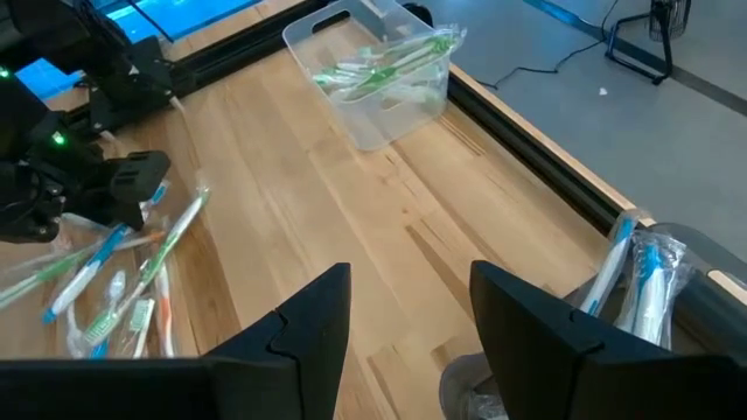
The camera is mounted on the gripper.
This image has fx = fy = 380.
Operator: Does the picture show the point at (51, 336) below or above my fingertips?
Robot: Below
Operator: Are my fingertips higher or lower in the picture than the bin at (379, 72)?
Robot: Lower
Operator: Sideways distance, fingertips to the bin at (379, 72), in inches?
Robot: 0.5 inches left
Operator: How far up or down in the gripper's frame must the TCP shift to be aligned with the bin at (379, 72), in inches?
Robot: 2.0 inches up
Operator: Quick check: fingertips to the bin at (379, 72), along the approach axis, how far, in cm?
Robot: Around 36.6 centimetres
